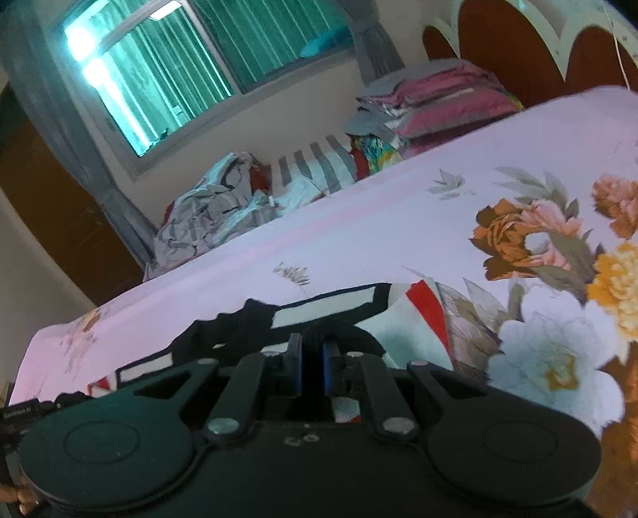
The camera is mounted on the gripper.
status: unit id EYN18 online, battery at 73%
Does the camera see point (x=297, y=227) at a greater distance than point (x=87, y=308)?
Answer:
Nope
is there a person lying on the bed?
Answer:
no, nobody is lying on the bed.
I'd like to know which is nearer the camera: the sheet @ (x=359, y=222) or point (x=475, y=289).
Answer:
point (x=475, y=289)
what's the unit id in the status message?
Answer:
the unit id is EYN18.
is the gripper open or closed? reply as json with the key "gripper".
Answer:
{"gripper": "closed"}
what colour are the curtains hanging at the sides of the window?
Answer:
grey
